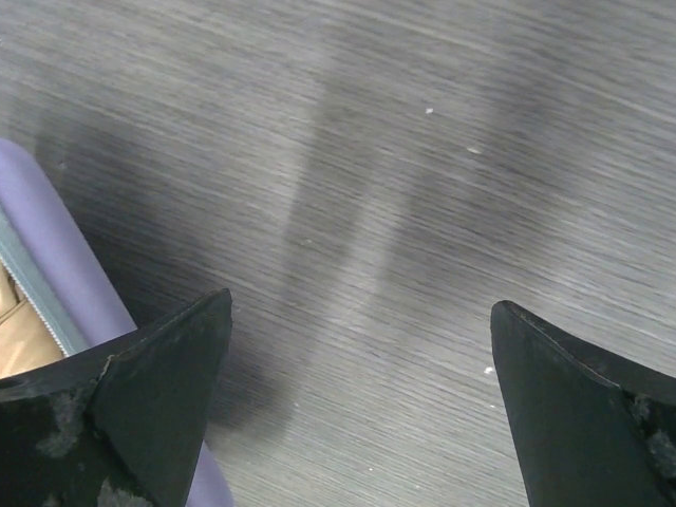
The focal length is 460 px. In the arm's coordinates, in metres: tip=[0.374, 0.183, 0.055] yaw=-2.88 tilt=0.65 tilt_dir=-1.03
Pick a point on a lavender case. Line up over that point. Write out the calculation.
Lavender case: pixel (2, 194)
Going straight down, the gripper lands at: (381, 270)
Gap right in the picture ≈ -0.103 m
Gap up in the picture ≈ 0.038 m
Picture right, in the arm's axes = (cos(yaw), sin(yaw)) = (cos(-2.88), sin(-2.88)) = (-0.966, -0.259)
Picture up, in the arm's axes = (-sin(yaw), cos(yaw)) = (0.259, -0.966)
Move = gap right × picture right + gap up × picture up = -0.103 × (-0.966, -0.259) + 0.038 × (0.259, -0.966) = (0.109, -0.010) m
Target = tip + move = (0.374, 0.183) + (0.109, -0.010) = (0.483, 0.173) m
Distance to move = √(0.109² + (-0.010)²) = 0.109 m
Lined up before the move (within 0.02 m)? 0.109 ≥ 0.02, so no
